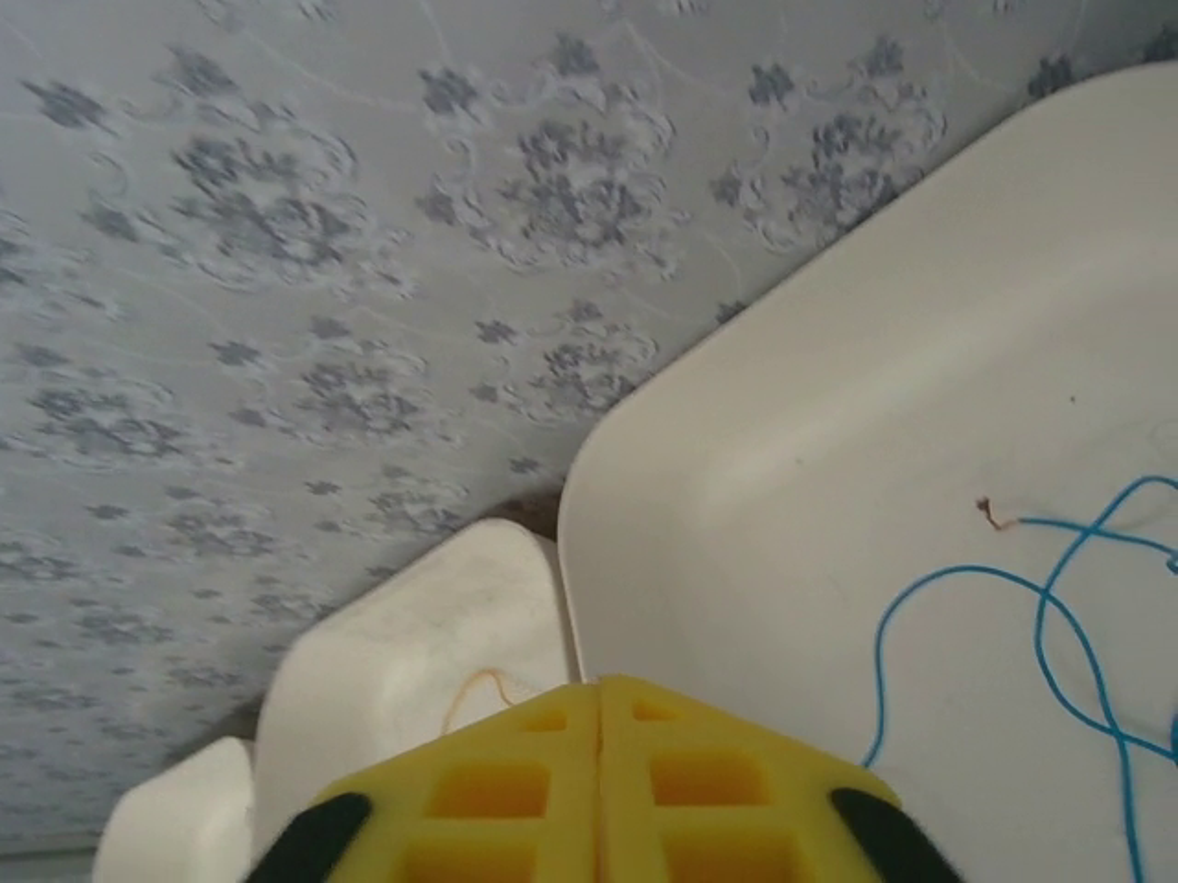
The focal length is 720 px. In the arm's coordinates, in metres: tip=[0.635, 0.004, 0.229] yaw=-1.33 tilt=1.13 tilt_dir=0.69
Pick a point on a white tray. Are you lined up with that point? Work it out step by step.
White tray: at (980, 344)
Going straight down, the gripper lands at: (1037, 779)
Gap right in the image: about 0.027 m, ignoring height (the point only appears left of the landing spot because of the viewpoint)
Gap up in the image: about 0.142 m
Image right, in the arm's axes = (cos(yaw), sin(yaw)) = (cos(-1.33), sin(-1.33)) = (0.238, -0.971)
Image up, in the arm's axes = (-sin(yaw), cos(yaw)) = (0.971, 0.238)
Move = gap right * image right + gap up * image up = 0.027 * (0.238, -0.971) + 0.142 * (0.971, 0.238) = (0.144, 0.008) m
New position = tip + move = (0.635, 0.004) + (0.144, 0.008) = (0.779, 0.012) m
Distance to move = sqrt(0.144^2 + 0.008^2) = 0.144 m
Lined up (within 0.02 m)? 0.144 >= 0.02, so no
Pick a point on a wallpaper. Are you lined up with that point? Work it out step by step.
Wallpaper: at (345, 256)
Going straight down, the gripper lands at: (1037, 779)
Gap right in the image: about -0.094 m
Gap up in the image: about 0.140 m
Image right, in the arm's axes = (cos(yaw), sin(yaw)) = (cos(-1.33), sin(-1.33)) = (0.238, -0.971)
Image up, in the arm's axes = (-sin(yaw), cos(yaw)) = (0.971, 0.238)
Move = gap right * image right + gap up * image up = -0.094 * (0.238, -0.971) + 0.140 * (0.971, 0.238) = (0.114, 0.125) m
New position = tip + move = (0.635, 0.004) + (0.114, 0.125) = (0.749, 0.129) m
Distance to move = sqrt(0.114^2 + 0.125^2) = 0.169 m
Lined up (within 0.02 m)? 0.169 >= 0.02, so no
